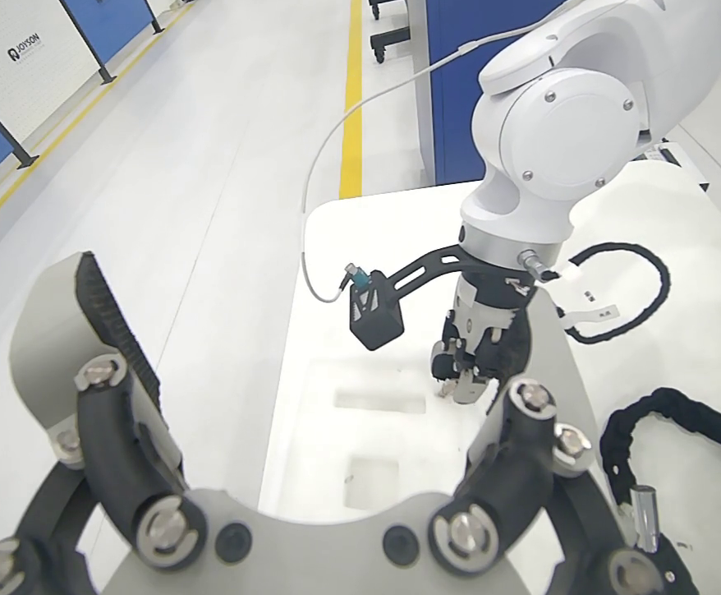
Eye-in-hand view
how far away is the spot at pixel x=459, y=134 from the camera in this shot I'd estimate 1.18 m.
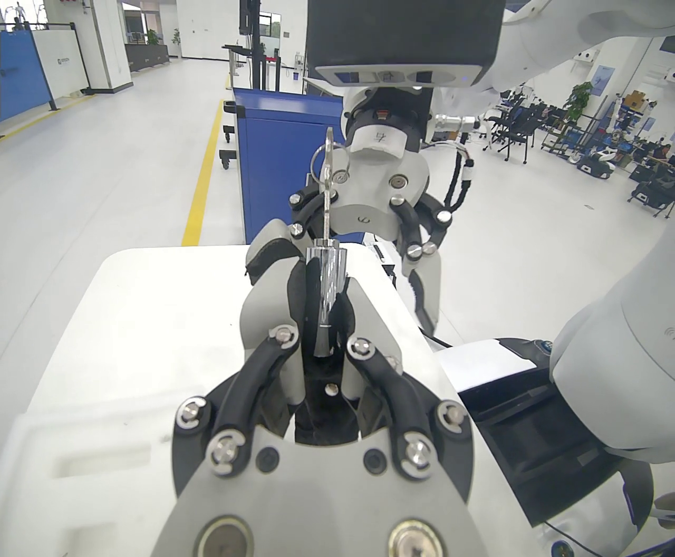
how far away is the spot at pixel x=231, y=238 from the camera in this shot I'd estimate 1.64 m.
